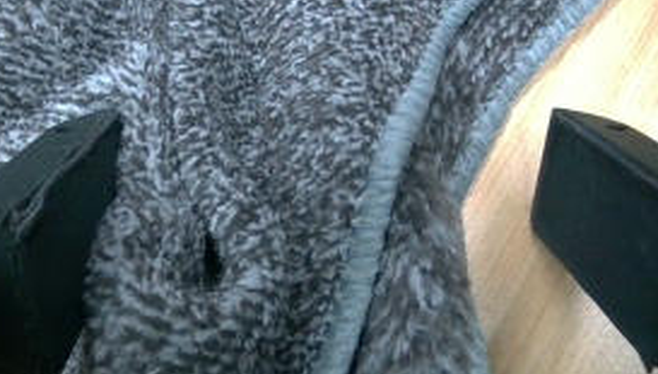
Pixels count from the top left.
Question: How far is the towel @ x=251, y=90 from where the picture was taken? Round it.
Answer: 10 centimeters.

Question: camera to the surface at x=309, y=121 distance pls
Round it.
Answer: 9 centimeters.

Question: Find the distance between the surface at x=73, y=225 and the camera. Round it.
Answer: 8 centimeters.

Question: How far does the surface at x=461, y=322 lie from the point of view of this shot? Round it.
Answer: 8 centimeters.

Question: Estimate the distance between the camera and the surface at x=601, y=211. Round it.
Answer: 9 centimeters.

Question: I want to know how far the surface at x=603, y=295 is from the camera. Round it.
Answer: 9 centimeters.

Question: The surface at x=324, y=136 is how far from the camera? Round it.
Answer: 9 centimeters.

